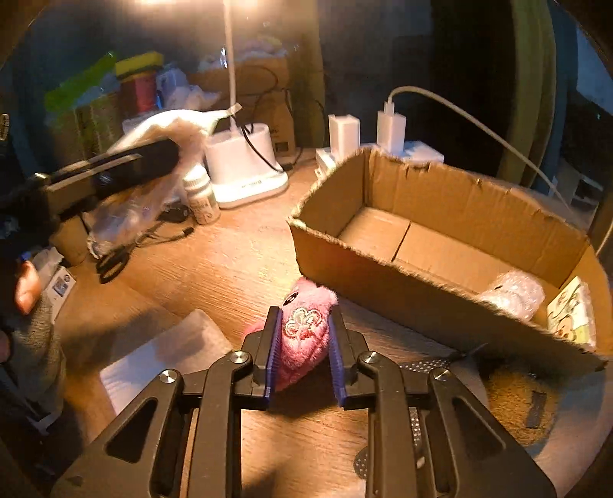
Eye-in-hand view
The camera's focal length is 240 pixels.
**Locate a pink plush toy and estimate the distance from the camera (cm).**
[303, 330], 11.2 cm

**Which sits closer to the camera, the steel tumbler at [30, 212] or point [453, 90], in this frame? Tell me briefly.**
I don't see the steel tumbler anywhere in the frame.

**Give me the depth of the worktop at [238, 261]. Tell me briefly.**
Depth: 21.6 cm.

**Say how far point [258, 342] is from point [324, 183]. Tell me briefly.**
The distance is about 12.5 cm.

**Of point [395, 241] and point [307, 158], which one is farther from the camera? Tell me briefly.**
Point [307, 158], by depth.

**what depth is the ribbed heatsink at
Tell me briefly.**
There isn't a ribbed heatsink in this view.

